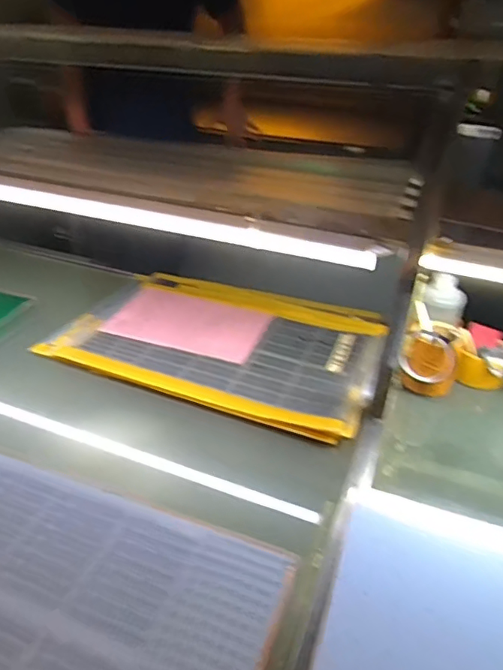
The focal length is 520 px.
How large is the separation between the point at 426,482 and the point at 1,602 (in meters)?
0.60

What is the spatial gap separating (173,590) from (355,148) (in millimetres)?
1421

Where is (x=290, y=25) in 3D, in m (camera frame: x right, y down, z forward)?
(0.144, -1.175, 2.052)

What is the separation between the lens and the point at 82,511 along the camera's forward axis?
25.25 inches

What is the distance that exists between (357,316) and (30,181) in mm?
817

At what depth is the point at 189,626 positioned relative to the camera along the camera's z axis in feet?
1.75

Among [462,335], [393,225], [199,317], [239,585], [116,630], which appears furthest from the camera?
[199,317]

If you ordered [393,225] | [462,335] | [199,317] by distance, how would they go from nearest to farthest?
1. [393,225]
2. [462,335]
3. [199,317]

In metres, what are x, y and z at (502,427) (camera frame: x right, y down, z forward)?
(0.452, 0.168, 0.968)

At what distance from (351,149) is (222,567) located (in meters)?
1.40

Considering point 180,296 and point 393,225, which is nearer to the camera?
point 393,225

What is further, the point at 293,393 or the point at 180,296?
the point at 180,296

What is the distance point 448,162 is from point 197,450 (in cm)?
123.8

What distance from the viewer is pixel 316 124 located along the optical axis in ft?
5.50

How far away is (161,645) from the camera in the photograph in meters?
0.51

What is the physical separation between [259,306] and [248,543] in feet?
2.01

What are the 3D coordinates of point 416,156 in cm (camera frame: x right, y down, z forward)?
(45.0, -48.8, 148.5)

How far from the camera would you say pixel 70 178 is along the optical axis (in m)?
1.22

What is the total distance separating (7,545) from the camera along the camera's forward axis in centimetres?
59.9

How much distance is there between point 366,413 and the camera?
841 mm

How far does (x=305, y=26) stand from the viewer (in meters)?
2.03

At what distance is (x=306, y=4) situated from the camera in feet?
6.43

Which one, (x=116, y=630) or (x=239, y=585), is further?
(x=239, y=585)
